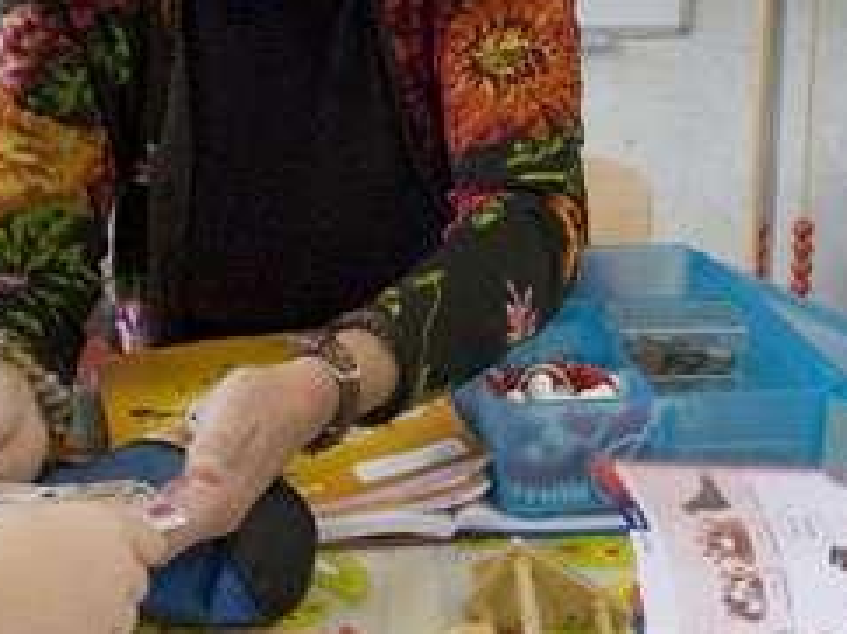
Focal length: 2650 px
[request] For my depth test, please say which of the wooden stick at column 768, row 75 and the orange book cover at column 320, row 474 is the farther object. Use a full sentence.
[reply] In terms of distance to the camera, between the wooden stick at column 768, row 75 and the orange book cover at column 320, row 474 the larger belongs to the wooden stick.
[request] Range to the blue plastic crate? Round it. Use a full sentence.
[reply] The image puts the blue plastic crate at a depth of 1.6 m.
